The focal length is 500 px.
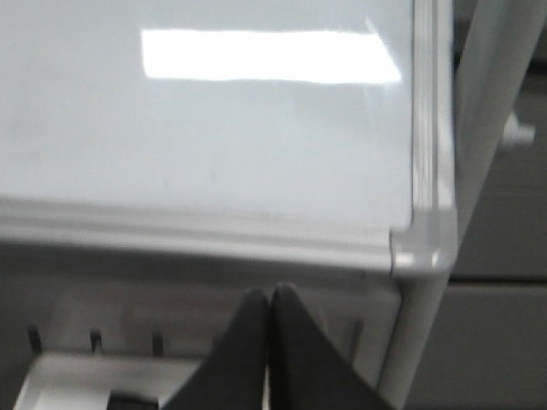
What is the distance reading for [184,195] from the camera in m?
0.234

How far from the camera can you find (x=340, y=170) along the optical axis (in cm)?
24.2

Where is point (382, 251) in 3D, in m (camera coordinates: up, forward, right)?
(-0.022, 0.234, 0.051)

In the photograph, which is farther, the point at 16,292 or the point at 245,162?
the point at 16,292

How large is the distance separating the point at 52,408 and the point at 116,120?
0.201 meters

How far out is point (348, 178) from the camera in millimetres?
242

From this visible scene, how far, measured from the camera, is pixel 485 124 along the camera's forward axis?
0.764 feet

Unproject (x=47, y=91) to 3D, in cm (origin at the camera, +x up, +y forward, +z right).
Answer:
(5.4, 23.8, -10.7)

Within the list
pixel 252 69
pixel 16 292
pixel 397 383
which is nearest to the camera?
pixel 252 69

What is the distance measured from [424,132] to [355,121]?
0.034 metres

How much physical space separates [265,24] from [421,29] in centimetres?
8.0

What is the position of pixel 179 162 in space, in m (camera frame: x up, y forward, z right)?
(0.020, 0.237, -0.044)

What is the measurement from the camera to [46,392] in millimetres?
329

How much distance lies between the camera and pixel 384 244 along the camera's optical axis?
23.5 cm

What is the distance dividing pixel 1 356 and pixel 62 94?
8.05 inches

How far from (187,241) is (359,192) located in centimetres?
8.4

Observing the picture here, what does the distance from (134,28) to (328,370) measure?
0.217 meters

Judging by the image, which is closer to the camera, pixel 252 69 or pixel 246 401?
pixel 246 401

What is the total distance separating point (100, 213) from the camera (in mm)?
228

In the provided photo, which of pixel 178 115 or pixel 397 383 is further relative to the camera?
pixel 397 383

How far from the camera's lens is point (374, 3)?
259 mm

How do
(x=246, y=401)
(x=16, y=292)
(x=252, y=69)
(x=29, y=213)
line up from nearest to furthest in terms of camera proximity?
(x=246, y=401), (x=29, y=213), (x=252, y=69), (x=16, y=292)

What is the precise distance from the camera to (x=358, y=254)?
0.764 feet
